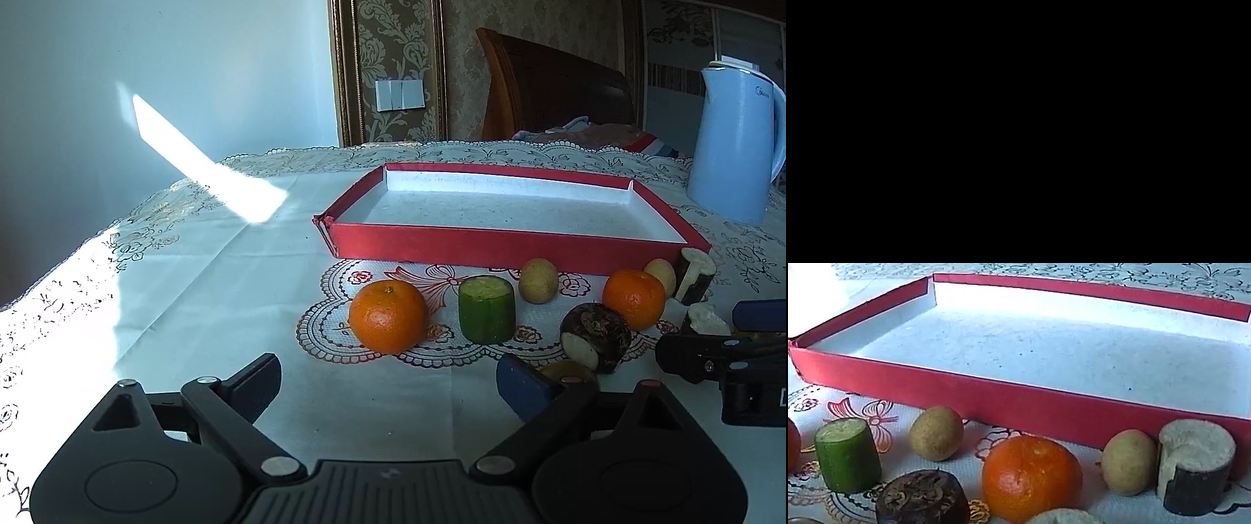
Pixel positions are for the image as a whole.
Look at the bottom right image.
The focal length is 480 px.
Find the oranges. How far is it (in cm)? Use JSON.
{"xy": [1031, 479], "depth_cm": 19.5}
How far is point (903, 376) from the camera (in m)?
0.280
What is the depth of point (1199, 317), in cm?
37.0
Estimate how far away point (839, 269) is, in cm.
68.2
